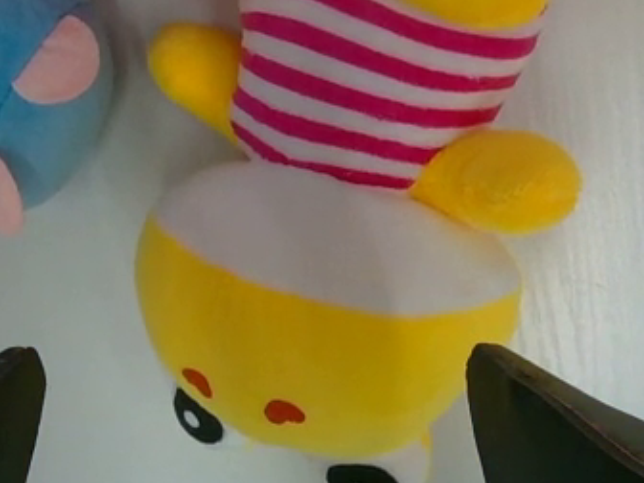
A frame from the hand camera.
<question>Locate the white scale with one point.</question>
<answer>not visible</answer>
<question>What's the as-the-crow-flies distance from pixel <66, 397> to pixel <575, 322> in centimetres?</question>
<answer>21.0 cm</answer>
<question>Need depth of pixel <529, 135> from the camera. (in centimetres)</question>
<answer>20.7 cm</answer>
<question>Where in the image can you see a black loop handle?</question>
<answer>not in view</answer>
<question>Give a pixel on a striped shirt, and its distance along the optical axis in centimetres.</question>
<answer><378, 73>, 20.1 cm</answer>
